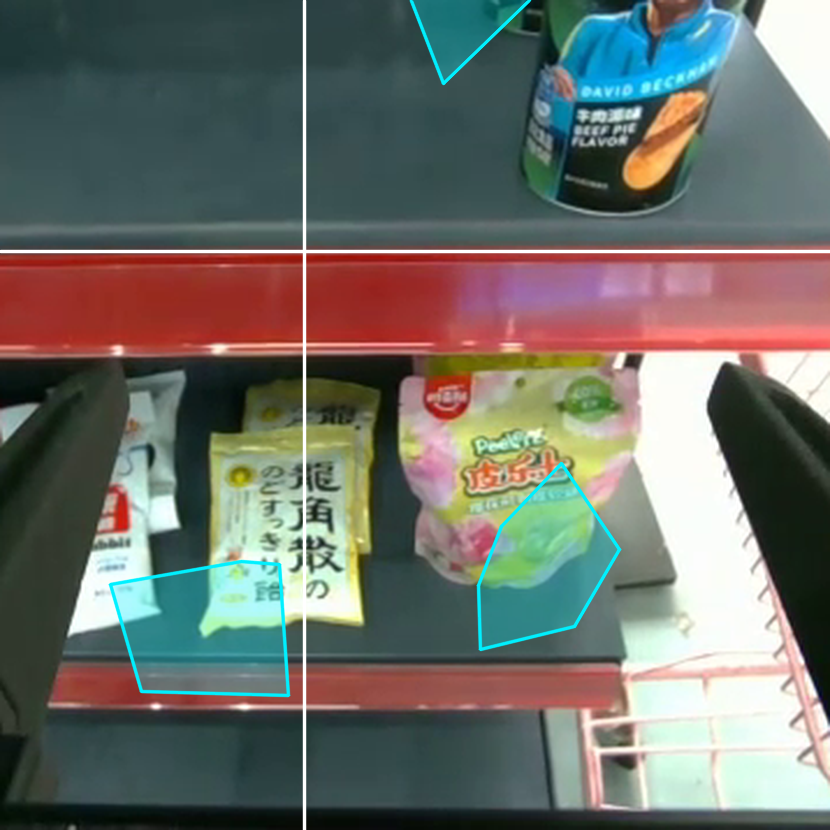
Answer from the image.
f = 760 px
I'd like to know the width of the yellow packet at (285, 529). about 131 mm
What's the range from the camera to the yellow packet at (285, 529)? about 706 mm
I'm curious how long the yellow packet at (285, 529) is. about 189 mm
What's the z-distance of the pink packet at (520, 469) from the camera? about 593 mm
